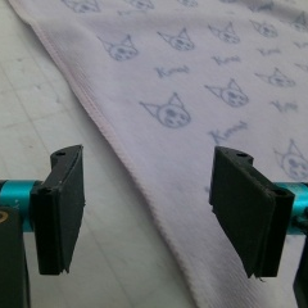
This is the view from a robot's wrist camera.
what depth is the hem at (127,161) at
Approx. 13.6 centimetres

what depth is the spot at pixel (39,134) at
Approx. 13.1 centimetres

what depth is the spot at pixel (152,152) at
Approx. 13.9 centimetres

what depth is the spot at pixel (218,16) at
Approx. 27.2 centimetres

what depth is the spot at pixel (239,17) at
Approx. 28.7 centimetres

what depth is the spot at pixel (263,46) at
Approx. 26.5 centimetres

